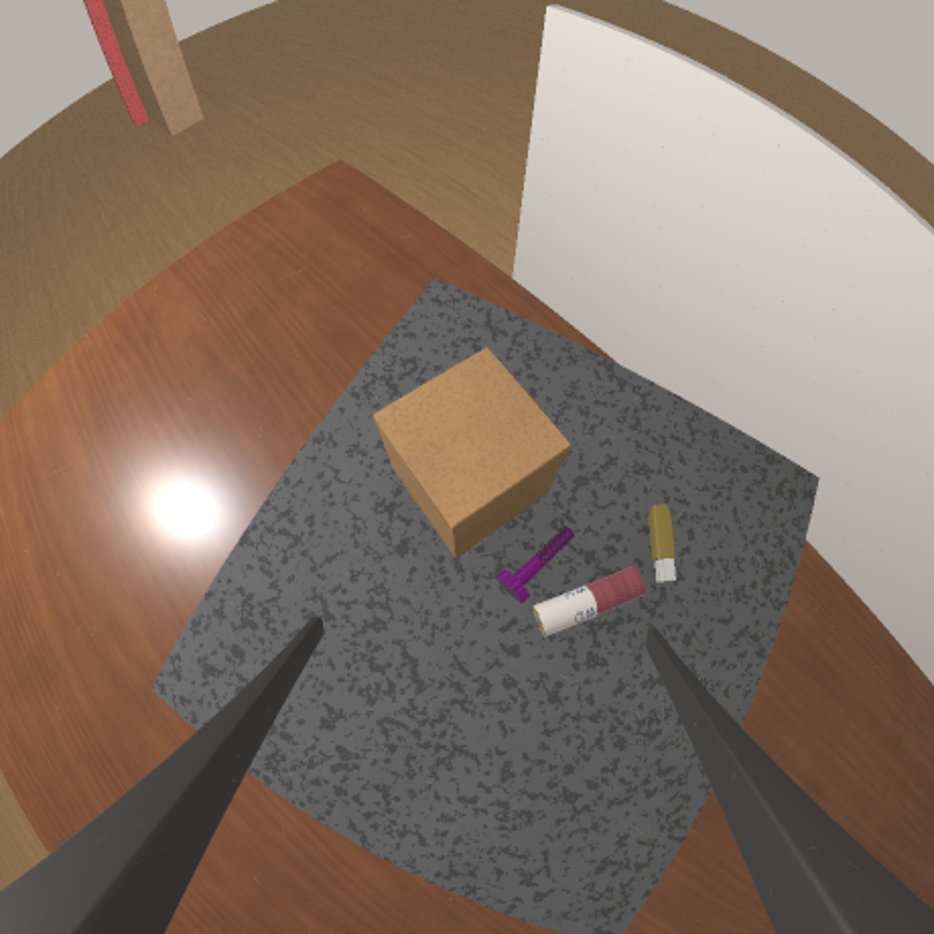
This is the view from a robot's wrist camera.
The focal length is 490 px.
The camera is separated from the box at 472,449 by 25.3 centimeters.
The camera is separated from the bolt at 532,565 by 29.7 centimeters.
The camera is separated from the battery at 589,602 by 28.6 centimeters.
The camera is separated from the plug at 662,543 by 31.2 centimeters.
